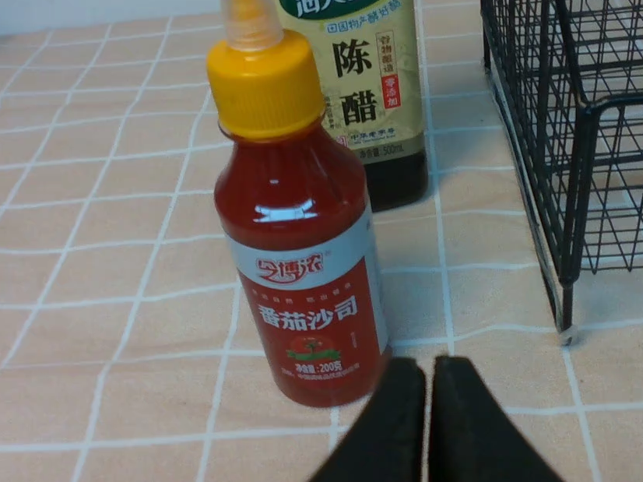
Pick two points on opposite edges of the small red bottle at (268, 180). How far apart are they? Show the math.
True span ≈ 4.7 cm
Edge pixels: (214, 199), (353, 153)
Span in the image = sqrt((353 - 214)^2 + (199 - 153)^2) = 146 px
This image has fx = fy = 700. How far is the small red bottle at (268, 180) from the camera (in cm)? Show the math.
Distance = focal length * true span / span in the image = 700 * 4.7 / 146 = 22.5 cm
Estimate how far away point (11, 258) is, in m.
0.359
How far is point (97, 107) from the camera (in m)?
0.466
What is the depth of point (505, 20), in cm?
38.0
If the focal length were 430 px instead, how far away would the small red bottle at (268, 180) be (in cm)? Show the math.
Distance = focal length * true span / span in the image = 430 * 4.7 / 146 = 13.8 cm
